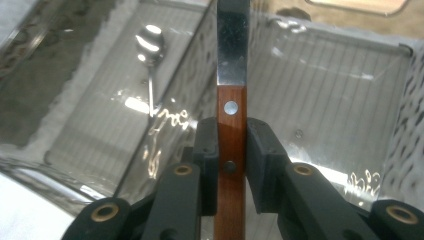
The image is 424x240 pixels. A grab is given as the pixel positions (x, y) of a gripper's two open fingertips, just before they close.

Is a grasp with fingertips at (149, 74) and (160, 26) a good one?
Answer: Yes

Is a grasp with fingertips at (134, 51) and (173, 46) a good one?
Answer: Yes

